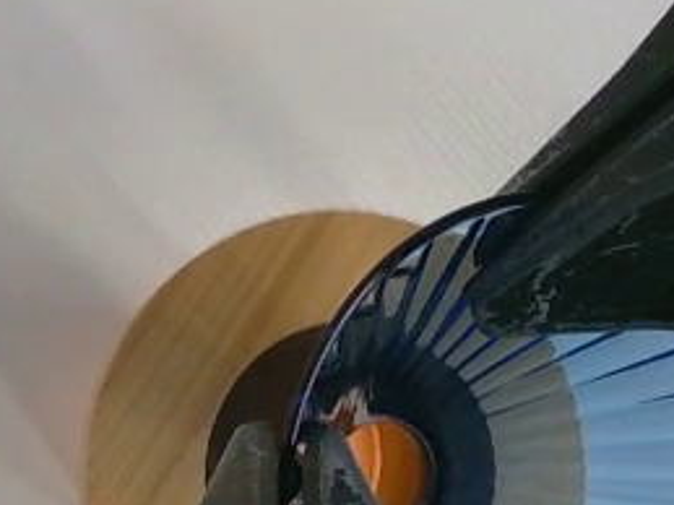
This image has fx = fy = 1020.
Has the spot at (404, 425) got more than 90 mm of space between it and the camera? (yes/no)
yes
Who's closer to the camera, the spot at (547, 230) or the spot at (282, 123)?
Of the spot at (547, 230) and the spot at (282, 123), the one in front from the camera's view is the spot at (547, 230).
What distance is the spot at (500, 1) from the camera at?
The distance from the camera to the spot at (500, 1) is 427 mm.
